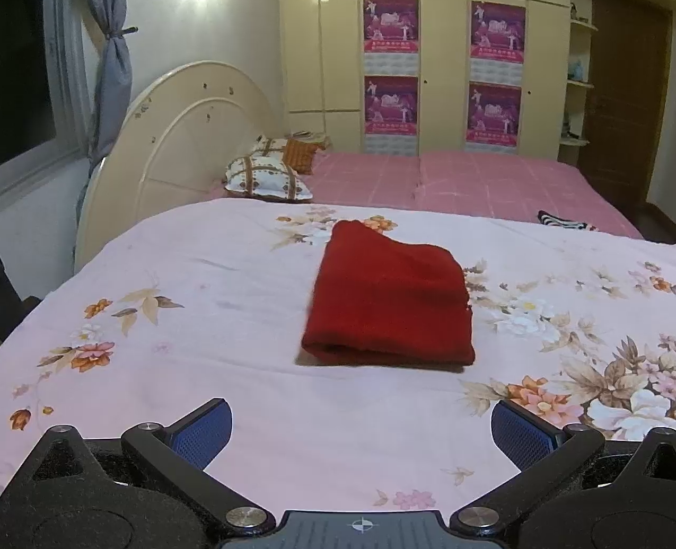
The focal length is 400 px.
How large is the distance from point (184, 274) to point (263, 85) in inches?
86.94

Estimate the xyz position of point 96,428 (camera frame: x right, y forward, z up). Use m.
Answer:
(-0.290, 0.378, -0.174)

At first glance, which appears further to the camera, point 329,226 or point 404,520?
point 329,226

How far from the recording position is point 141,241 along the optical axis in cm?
78.3

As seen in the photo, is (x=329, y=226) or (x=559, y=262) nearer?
(x=559, y=262)

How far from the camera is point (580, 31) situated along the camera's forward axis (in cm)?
229.6

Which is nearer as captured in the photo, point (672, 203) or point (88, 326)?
point (88, 326)

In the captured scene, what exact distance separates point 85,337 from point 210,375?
244 millimetres

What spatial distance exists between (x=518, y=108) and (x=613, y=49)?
4.066 feet

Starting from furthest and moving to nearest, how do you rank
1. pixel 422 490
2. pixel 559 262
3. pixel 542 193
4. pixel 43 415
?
pixel 542 193 → pixel 559 262 → pixel 43 415 → pixel 422 490

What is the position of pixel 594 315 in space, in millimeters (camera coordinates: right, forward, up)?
(408, 532, -58)

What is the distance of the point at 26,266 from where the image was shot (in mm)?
929

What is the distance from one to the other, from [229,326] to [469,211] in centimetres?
115.3

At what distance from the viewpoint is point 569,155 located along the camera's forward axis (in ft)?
9.517

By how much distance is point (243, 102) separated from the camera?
82.68 inches

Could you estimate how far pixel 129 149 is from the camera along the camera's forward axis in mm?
1265

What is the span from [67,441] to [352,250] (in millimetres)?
551

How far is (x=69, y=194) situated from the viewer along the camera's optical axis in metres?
1.089

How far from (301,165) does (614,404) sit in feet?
6.629

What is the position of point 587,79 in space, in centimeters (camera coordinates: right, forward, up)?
(202.9, 251.2, 169.1)

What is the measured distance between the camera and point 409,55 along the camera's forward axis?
250.0 cm

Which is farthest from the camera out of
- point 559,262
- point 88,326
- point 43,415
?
point 559,262

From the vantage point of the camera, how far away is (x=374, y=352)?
49.3 centimetres
